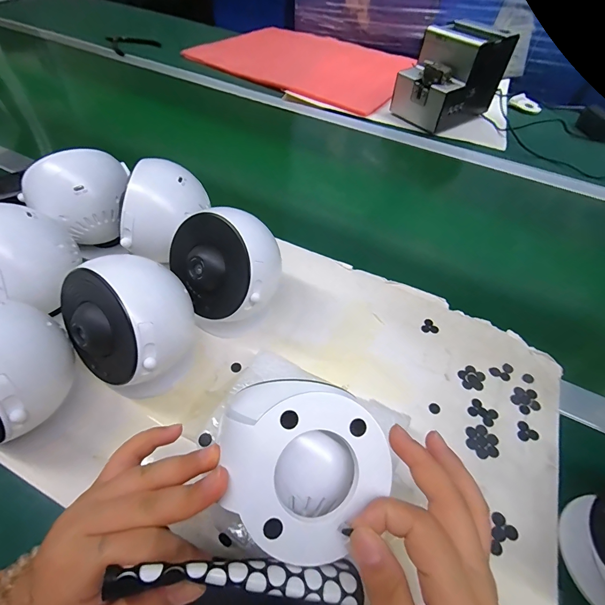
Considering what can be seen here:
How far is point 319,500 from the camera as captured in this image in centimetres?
19.5

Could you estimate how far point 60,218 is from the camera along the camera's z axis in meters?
0.346

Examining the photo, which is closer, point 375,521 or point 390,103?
point 375,521

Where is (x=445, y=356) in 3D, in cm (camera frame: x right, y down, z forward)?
(15.5, 5.8, 36.1)

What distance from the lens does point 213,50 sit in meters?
0.925

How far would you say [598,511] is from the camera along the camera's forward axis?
23.6cm

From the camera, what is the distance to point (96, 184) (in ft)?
1.152

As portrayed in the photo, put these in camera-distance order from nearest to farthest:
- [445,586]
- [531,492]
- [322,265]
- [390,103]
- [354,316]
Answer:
[445,586] < [531,492] < [354,316] < [322,265] < [390,103]

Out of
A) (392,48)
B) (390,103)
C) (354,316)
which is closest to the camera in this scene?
(354,316)

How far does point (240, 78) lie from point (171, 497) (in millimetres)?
894

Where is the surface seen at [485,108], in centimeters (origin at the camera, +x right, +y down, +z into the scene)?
(40.0, -42.3, 72.9)

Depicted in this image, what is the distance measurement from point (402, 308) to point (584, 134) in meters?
0.682

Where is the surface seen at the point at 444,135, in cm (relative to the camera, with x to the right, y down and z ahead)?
(29.1, -34.2, 68.5)

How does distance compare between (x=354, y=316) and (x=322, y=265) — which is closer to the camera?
(x=354, y=316)

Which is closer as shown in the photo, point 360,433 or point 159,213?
point 360,433

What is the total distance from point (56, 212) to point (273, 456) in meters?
0.337

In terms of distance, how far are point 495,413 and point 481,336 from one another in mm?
86

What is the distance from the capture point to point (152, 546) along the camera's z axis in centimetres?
15.8

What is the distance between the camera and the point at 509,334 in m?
0.375

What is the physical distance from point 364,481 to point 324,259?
0.295 metres

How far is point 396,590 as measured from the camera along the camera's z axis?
6.06 inches

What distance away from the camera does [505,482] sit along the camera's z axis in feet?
0.943

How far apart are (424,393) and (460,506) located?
0.558 feet
